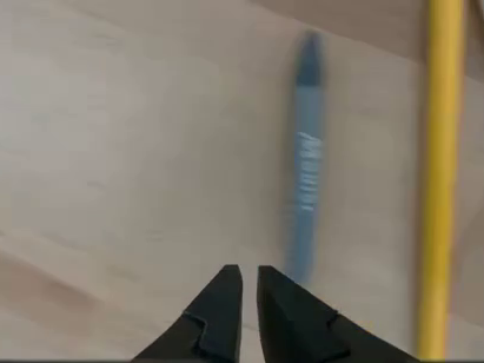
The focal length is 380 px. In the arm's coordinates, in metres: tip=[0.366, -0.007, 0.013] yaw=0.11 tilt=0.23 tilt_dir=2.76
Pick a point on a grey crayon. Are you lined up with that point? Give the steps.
Grey crayon: pixel (305, 187)
Going straight down, the gripper lands at: (259, 255)
Gap right in the picture ~ 0.014 m
Gap up in the picture ~ 0.024 m
Picture right, in the arm's axes = (cos(yaw), sin(yaw)) = (cos(0.11), sin(0.11)) = (0.994, 0.110)
Picture up, in the arm's axes = (-sin(yaw), cos(yaw)) = (-0.110, 0.994)
Move = gap right * picture right + gap up * picture up = 0.014 * (0.994, 0.110) + 0.024 * (-0.110, 0.994) = (0.011, 0.025) m
Goal = tip + move = (0.366, -0.007) + (0.011, 0.025) = (0.377, 0.018) m
Length of the move = sqrt(0.011**2 + 0.025**2) = 0.027 m
Lined up (within 0.02 m)? 0.027 >= 0.02, so no
